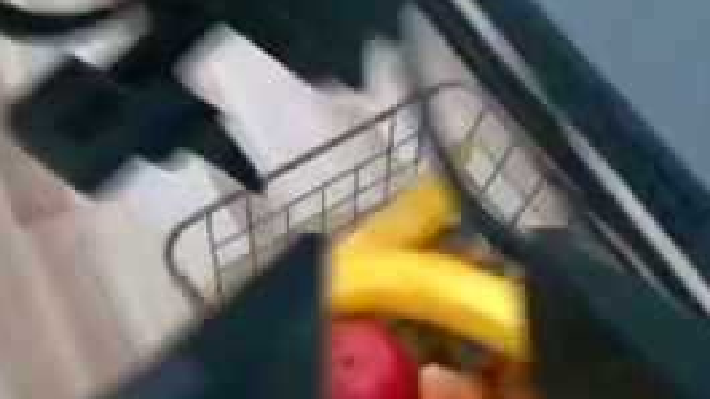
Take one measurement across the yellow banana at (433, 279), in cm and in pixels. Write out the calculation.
Real size ~ 4.2 cm
Edges: (423, 323), (440, 256)
Size in pixels = sqrt((440 - 423)**2 + (323 - 256)**2) = 69 px
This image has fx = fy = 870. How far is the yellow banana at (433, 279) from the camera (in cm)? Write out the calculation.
Distance = focal length * real size / size in pixels = 870 * 4.2 / 69 = 53.0 cm
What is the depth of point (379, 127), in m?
0.673
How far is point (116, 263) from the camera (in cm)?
58.6
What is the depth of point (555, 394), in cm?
9.2
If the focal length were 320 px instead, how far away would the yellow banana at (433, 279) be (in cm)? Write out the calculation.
Distance = focal length * real size / size in pixels = 320 * 4.2 / 69 = 19.5 cm
